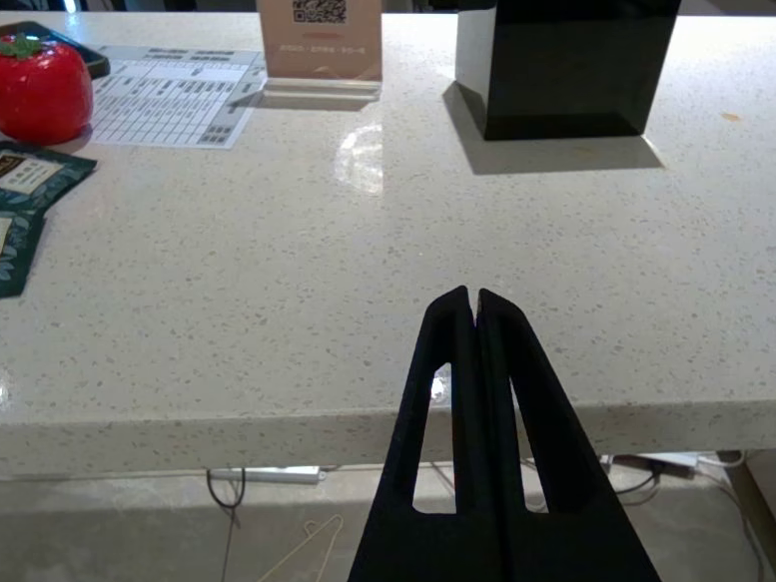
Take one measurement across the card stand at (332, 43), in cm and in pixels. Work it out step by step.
Real span ≈ 10.4 cm
Opposite edges: (263, 43), (382, 43)
Apparent span = 382 - 263 = 119 px
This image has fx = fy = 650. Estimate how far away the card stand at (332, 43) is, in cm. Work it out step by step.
Depth = focal length · real span / apparent span = 650 · 10.4 / 119 = 56.8 cm
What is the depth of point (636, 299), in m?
0.373
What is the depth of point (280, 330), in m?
0.348
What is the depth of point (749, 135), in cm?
53.5
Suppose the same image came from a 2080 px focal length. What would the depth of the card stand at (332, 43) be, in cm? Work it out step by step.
Depth = focal length · real span / apparent span = 2080 · 10.4 / 119 = 181.8 cm
